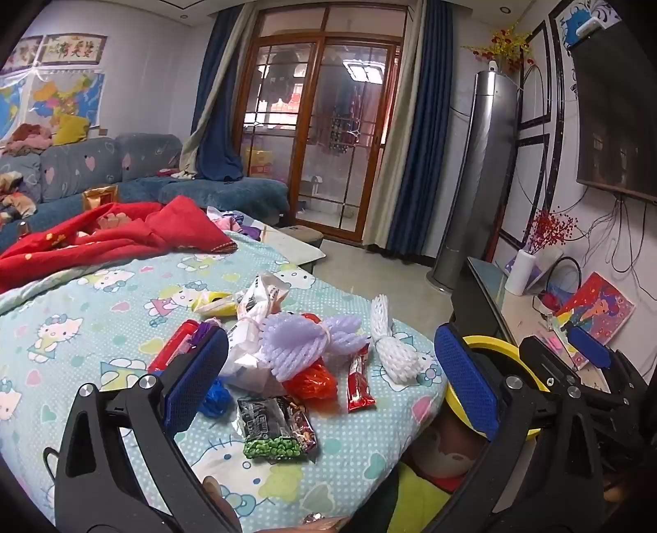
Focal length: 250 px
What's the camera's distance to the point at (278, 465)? roughly 0.5 ft
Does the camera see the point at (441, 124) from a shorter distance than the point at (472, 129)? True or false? false
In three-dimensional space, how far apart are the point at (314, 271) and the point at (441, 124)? roughly 5.2 ft
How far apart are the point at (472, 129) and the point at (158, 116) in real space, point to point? roughly 11.5 ft
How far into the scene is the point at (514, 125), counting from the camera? roughly 4.4 ft
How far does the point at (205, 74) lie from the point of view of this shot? roughly 6.6 ft
